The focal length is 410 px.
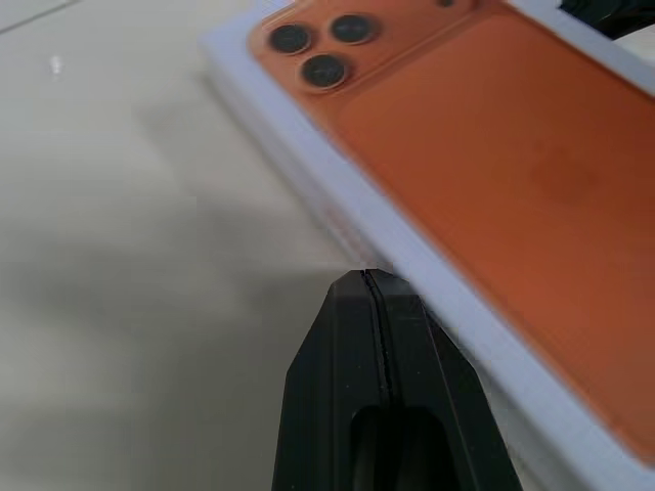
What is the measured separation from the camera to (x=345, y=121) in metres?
0.106

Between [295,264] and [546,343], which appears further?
[295,264]

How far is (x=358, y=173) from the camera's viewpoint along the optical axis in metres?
0.098

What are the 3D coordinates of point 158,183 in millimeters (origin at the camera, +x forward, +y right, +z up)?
(126, -53, 20)

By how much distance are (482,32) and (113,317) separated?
5.01 inches

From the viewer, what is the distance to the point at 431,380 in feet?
0.199

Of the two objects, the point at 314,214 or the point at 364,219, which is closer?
the point at 364,219

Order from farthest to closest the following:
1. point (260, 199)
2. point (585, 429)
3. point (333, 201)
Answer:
point (260, 199), point (333, 201), point (585, 429)

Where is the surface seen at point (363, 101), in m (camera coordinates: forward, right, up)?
(0.108, 0.010, 0.039)

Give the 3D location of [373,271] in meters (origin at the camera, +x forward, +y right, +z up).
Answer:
(0.083, 0.009, -0.005)

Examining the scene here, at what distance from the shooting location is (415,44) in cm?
11.5

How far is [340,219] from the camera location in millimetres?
98

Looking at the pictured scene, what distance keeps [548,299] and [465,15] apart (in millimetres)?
84

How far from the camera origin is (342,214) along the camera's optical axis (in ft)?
0.310

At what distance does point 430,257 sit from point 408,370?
32mm

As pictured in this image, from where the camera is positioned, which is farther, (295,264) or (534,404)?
(295,264)

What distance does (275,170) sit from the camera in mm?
126

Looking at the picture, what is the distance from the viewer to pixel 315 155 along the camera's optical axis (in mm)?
101

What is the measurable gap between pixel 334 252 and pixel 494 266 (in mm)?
43

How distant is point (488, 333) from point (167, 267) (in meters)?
0.084

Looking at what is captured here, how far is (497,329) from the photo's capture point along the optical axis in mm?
79

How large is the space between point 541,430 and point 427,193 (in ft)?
0.175

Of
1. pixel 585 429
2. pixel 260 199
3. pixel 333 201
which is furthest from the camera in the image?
pixel 260 199
